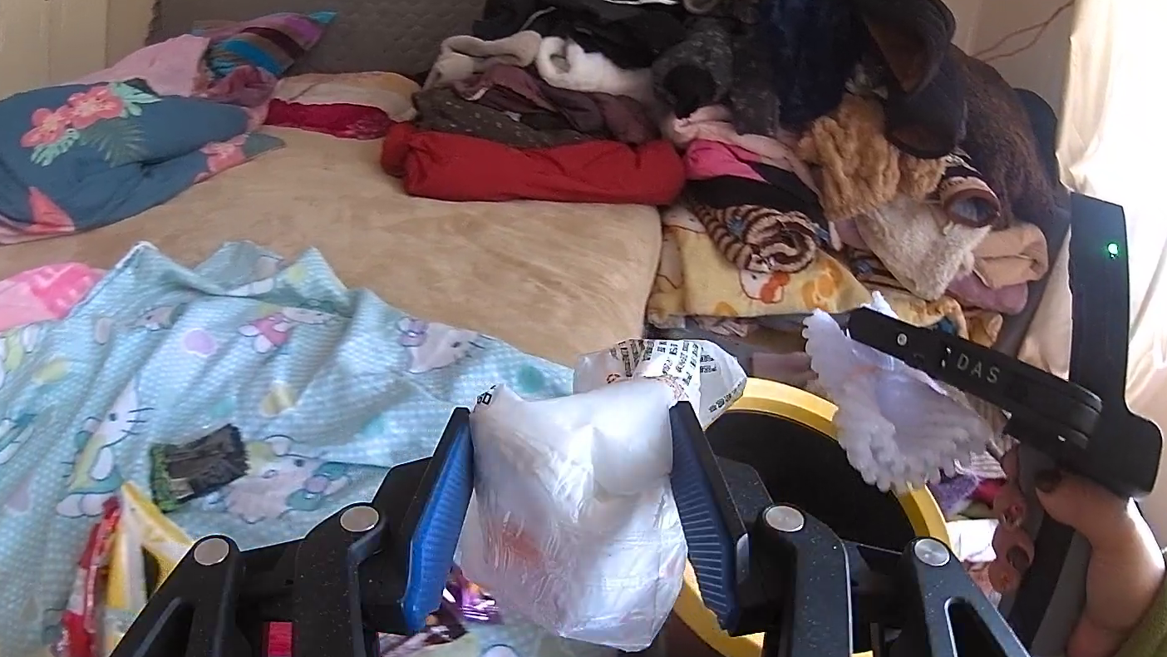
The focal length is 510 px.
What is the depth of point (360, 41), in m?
1.35
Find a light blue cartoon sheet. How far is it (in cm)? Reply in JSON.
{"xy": [337, 388], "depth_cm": 35.7}
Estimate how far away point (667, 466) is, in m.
0.11
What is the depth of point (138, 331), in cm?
32.8
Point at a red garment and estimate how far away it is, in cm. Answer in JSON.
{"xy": [439, 163], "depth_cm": 78.9}
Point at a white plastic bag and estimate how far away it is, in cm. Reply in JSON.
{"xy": [573, 527], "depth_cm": 10.6}
